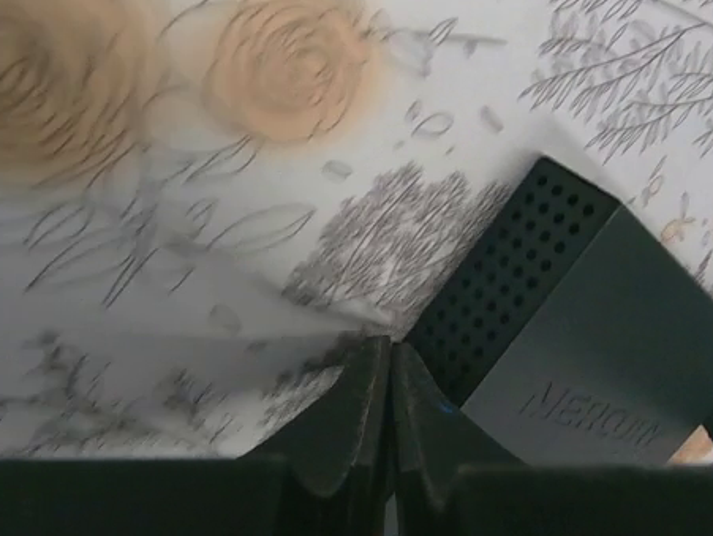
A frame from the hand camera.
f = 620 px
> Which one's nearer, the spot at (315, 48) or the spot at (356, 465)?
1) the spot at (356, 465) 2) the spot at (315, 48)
1
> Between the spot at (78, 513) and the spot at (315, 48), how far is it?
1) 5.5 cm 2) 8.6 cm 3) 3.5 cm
2
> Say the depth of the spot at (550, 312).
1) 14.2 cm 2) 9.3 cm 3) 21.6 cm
1
